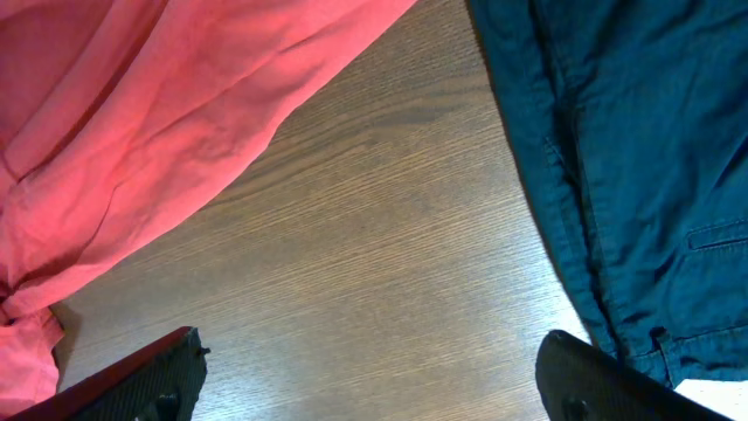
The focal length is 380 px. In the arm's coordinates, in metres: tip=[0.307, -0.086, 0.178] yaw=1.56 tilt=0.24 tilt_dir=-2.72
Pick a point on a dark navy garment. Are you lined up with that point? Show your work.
Dark navy garment: pixel (620, 71)
Where the gripper would land: (398, 204)
Offset right in the picture ≈ 0.131 m
Offset up in the picture ≈ 0.089 m
Picture right, in the arm's axes = (cos(yaw), sin(yaw)) = (cos(1.56), sin(1.56)) = (0.011, 1.000)
Picture up, in the arm's axes = (-sin(yaw), cos(yaw)) = (-1.000, 0.011)
Move = offset right * picture right + offset up * picture up = 0.131 * (0.011, 1.000) + 0.089 * (-1.000, 0.011) = (-0.088, 0.132) m
Target = tip + move = (0.307, -0.086) + (-0.088, 0.132) = (0.219, 0.046) m
Length of the move = sqrt((-0.088)^2 + 0.132^2) = 0.159 m
Lined up (within 0.02 m)? 0.159 >= 0.02, so no
